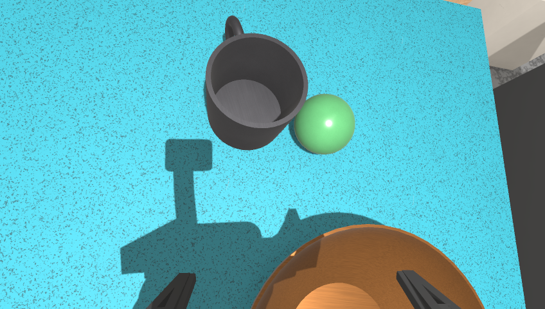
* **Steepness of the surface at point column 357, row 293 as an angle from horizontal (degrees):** 0
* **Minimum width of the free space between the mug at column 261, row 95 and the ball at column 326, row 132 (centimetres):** 0.6
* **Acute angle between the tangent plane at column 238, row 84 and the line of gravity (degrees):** 89
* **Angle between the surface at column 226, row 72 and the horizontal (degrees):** 88
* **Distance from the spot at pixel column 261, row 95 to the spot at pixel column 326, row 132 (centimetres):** 9.8
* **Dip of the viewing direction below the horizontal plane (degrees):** 71
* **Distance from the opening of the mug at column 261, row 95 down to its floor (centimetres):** 7.8
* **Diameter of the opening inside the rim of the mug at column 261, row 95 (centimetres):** 8.6
